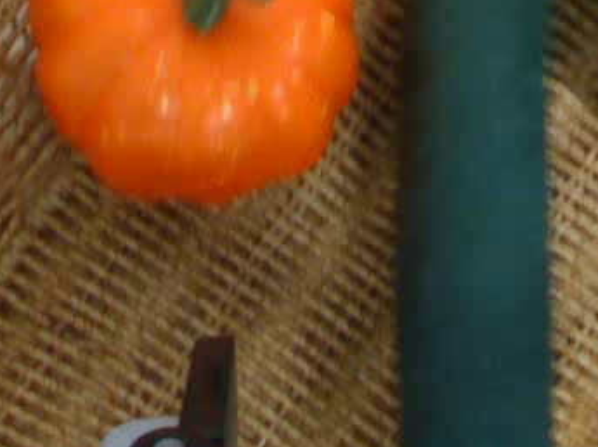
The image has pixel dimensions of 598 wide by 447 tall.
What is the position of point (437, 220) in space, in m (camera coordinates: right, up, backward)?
(0.032, 0.001, -0.238)

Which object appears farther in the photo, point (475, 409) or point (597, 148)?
point (597, 148)

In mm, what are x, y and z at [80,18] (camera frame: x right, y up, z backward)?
(-48, 46, -234)

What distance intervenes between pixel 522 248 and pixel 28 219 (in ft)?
0.441

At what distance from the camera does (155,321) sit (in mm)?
289

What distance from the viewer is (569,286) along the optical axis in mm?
289

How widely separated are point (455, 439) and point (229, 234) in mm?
95

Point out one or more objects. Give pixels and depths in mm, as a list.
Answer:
- long dark green cucumber [481,264]: 235 mm

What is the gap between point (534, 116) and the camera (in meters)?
0.251

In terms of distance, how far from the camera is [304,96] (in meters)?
0.245

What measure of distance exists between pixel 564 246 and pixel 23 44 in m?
0.155

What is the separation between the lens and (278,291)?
0.291 metres

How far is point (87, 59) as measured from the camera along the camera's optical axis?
9.21 inches

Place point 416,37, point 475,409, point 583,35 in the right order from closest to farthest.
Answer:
point 475,409 → point 416,37 → point 583,35

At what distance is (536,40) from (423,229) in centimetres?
5.7

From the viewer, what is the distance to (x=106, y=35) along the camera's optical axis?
0.765ft

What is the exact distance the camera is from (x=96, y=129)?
0.775ft
